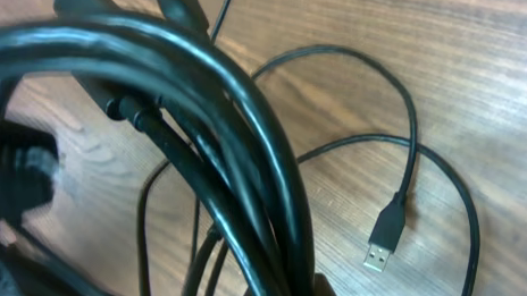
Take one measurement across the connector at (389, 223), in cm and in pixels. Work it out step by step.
Actual size ~ 5.3 cm
Endpoints: (373, 268), (400, 196)
Size in the image = sqrt((400 - 373)**2 + (268 - 196)**2) = 77 px
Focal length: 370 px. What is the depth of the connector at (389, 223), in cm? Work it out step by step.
Distance = focal length * actual size / size in the image = 370 * 5.3 / 77 = 25.5 cm
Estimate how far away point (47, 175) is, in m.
0.094
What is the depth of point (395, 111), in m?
0.244
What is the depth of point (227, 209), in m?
0.075
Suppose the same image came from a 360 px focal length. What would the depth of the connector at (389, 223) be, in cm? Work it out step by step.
Distance = focal length * actual size / size in the image = 360 * 5.3 / 77 = 24.8 cm
